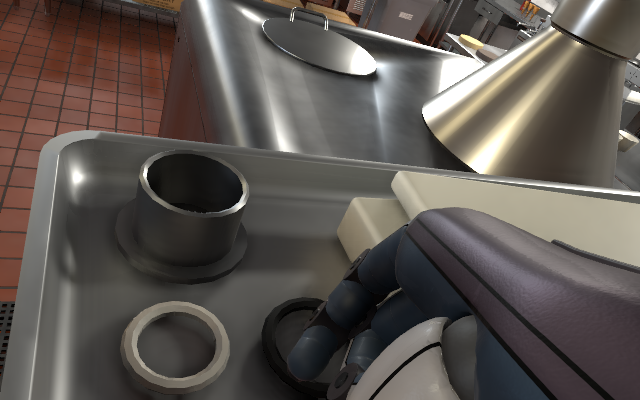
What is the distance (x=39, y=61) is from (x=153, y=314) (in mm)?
3146

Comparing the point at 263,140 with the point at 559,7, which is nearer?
the point at 263,140

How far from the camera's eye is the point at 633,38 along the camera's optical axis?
50.4 cm

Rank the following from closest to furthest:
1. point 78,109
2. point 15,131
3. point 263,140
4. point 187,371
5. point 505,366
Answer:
1. point 505,366
2. point 187,371
3. point 263,140
4. point 15,131
5. point 78,109

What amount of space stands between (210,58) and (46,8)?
3.31 m

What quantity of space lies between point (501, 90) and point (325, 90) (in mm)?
207

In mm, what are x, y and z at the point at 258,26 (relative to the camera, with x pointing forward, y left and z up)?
(690, 89, 251)

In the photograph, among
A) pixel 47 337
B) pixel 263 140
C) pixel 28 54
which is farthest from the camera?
pixel 28 54

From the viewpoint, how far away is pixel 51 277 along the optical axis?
0.590 feet

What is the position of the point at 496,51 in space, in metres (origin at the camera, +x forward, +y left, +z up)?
(2.956, -1.093, 0.919)

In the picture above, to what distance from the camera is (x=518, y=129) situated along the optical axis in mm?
532

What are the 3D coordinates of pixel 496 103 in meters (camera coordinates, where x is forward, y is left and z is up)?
(0.550, -0.203, 0.111)

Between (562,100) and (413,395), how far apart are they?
0.54m

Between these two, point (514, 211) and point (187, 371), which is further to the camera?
point (514, 211)

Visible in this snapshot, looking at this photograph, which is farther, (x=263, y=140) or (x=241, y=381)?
(x=263, y=140)

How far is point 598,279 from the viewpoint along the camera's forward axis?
2.54 inches

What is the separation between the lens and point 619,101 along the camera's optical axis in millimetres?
544

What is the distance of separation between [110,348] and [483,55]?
9.093 feet

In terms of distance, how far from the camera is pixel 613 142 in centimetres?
55.2

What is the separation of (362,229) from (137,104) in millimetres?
2812

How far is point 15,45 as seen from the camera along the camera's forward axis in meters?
2.83

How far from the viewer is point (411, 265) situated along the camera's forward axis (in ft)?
0.33

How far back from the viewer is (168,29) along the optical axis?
378.4cm
